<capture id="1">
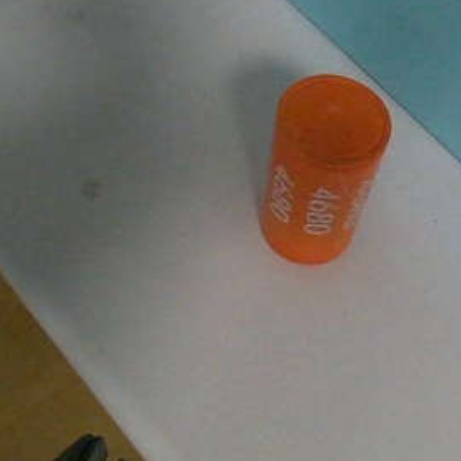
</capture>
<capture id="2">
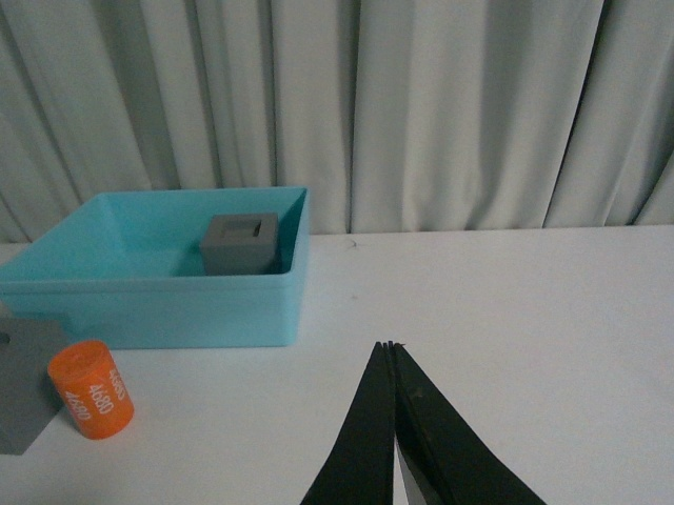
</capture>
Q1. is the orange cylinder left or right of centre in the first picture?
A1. Right

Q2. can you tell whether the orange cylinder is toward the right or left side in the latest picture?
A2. Left

